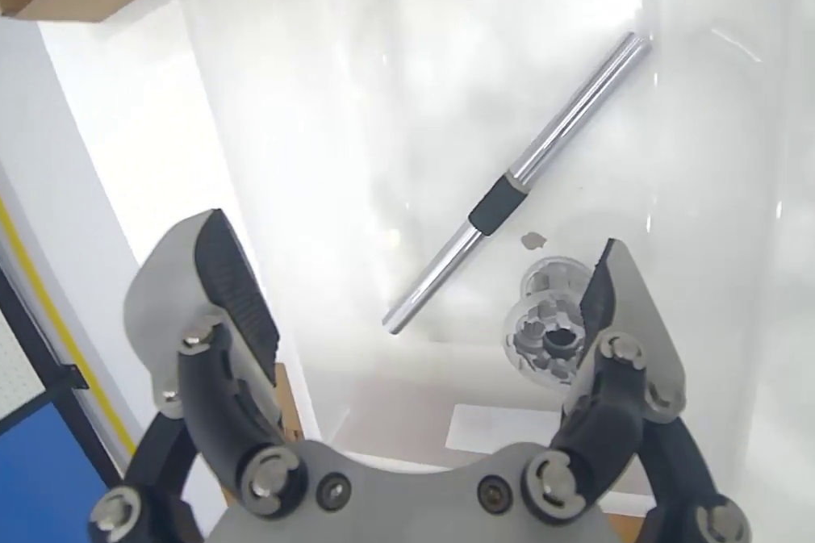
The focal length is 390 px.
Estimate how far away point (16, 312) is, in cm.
123.9
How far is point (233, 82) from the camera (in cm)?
17.1
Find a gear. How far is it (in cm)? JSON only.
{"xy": [549, 339], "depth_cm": 18.8}
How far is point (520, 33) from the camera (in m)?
0.190
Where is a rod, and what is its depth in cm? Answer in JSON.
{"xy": [524, 176], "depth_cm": 19.8}
